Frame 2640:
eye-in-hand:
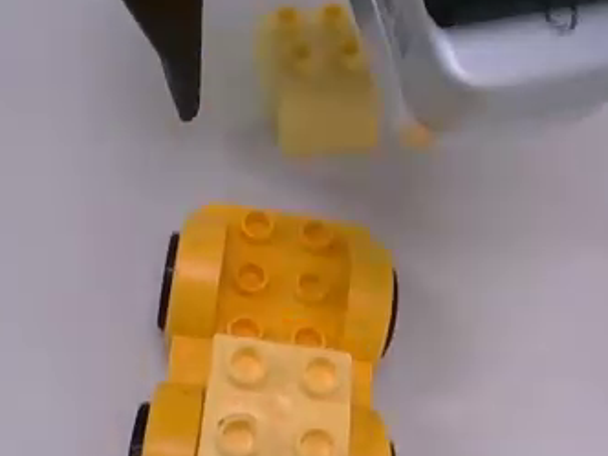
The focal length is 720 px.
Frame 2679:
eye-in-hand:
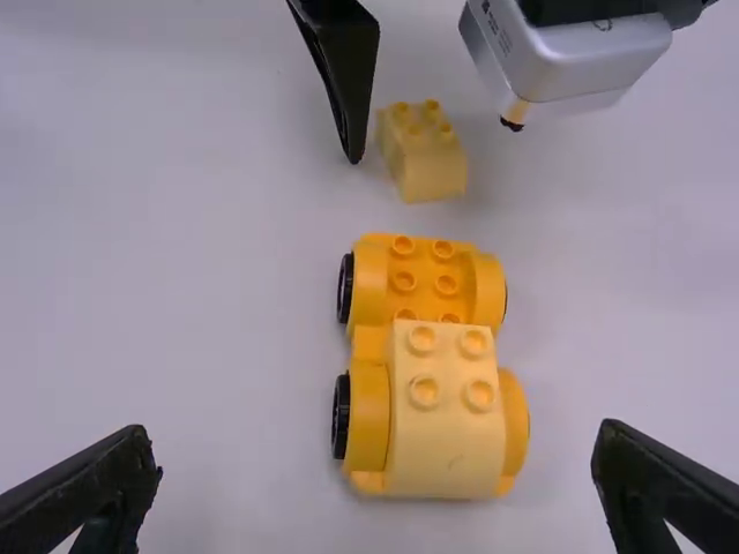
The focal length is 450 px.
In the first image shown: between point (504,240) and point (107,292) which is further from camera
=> point (504,240)
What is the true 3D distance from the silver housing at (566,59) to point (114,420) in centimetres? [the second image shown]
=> about 17.2 centimetres
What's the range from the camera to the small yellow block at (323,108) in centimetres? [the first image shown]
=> about 23.2 centimetres
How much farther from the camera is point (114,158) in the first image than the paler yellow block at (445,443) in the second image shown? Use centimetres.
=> 10.1 centimetres
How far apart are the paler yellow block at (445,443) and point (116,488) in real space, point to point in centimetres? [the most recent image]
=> about 8.1 centimetres
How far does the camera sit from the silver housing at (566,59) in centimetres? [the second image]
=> about 11.1 centimetres
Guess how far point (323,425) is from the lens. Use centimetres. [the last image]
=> about 15.9 centimetres
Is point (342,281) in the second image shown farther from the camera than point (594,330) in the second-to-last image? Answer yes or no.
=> no
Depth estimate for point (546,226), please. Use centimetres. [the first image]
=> about 24.5 centimetres
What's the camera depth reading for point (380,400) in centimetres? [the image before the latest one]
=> about 20.0 centimetres
